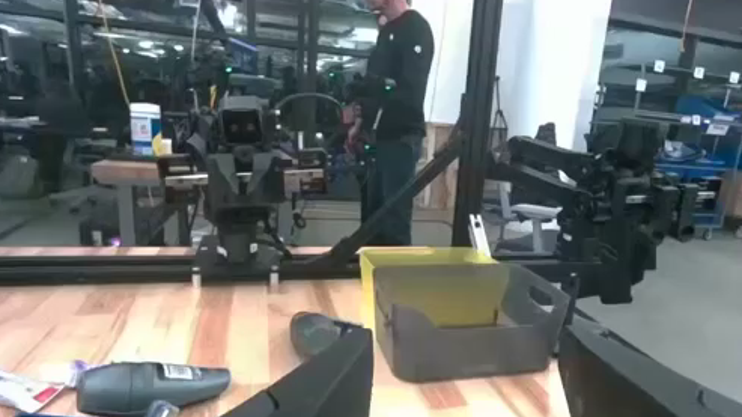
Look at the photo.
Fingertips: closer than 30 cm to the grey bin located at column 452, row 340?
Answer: Nope.
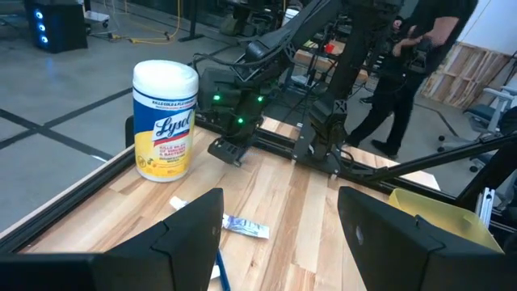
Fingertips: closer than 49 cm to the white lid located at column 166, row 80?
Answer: Yep.
